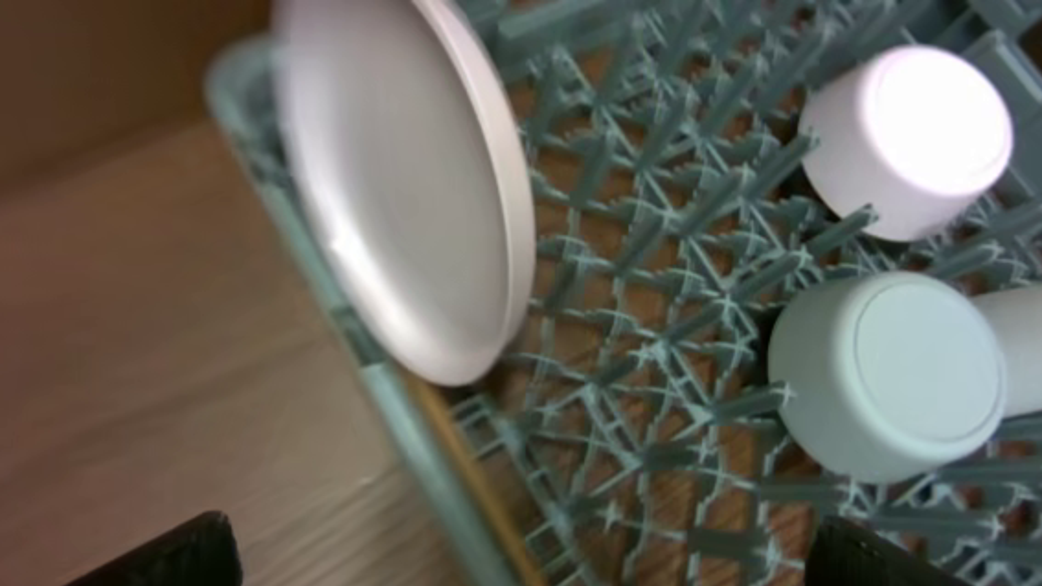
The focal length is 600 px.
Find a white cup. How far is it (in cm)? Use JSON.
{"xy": [906, 120], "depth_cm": 33.6}
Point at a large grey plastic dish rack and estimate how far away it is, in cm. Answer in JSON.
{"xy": [666, 496], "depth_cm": 34.6}
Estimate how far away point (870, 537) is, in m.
0.083
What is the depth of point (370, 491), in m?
0.333
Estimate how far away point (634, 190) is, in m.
0.396
